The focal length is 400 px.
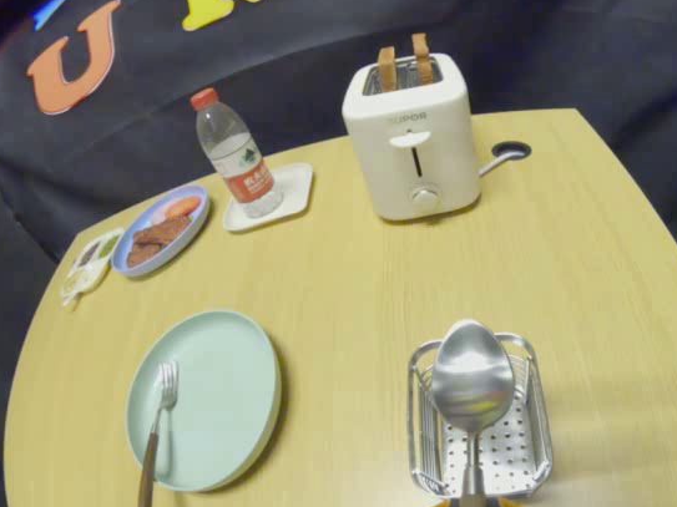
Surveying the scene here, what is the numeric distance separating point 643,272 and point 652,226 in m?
0.090

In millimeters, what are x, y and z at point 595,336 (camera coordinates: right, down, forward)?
(220, 79, 289)

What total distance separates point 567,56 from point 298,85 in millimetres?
536

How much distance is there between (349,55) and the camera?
0.707 m

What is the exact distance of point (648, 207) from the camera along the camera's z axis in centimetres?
38.3

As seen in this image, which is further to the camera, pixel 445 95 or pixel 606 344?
pixel 445 95

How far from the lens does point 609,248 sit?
0.356m

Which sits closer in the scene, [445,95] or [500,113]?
[445,95]

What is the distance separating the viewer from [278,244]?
1.764 feet

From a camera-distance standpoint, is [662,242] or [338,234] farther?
[338,234]

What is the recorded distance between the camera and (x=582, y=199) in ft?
1.390

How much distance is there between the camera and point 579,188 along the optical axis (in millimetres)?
441

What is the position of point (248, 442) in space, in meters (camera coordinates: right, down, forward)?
(-0.095, 0.185, 0.323)

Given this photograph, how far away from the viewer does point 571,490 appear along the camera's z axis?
19.7 centimetres

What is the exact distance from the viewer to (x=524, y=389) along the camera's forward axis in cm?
24.1

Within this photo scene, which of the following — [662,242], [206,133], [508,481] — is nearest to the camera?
[508,481]

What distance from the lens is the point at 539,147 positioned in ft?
1.758

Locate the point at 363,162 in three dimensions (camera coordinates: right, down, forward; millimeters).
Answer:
(21, -112, 426)

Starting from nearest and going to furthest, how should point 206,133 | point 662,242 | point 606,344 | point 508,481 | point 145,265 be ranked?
point 508,481
point 606,344
point 662,242
point 206,133
point 145,265

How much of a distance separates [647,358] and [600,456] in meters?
0.113

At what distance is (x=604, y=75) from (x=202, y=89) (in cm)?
83.0

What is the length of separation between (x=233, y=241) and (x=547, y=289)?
435 mm

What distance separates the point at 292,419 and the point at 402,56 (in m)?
0.723
